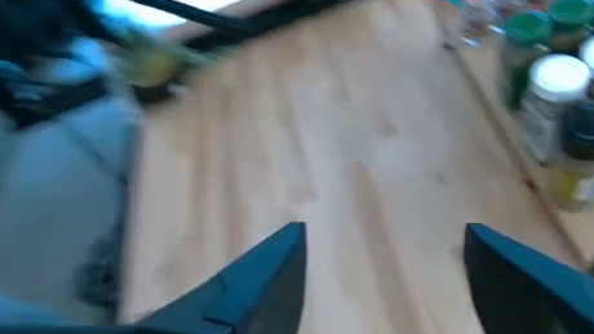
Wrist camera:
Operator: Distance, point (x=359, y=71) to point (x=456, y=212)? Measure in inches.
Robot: 11.5 inches
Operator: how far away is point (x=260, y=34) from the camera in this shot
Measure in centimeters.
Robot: 80.0 centimeters
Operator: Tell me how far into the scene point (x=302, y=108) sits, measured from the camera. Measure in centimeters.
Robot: 65.2 centimeters
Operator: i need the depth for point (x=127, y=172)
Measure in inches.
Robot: 28.1 inches
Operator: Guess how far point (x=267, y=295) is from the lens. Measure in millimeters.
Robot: 72 millimeters
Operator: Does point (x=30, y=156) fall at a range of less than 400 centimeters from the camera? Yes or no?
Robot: Yes
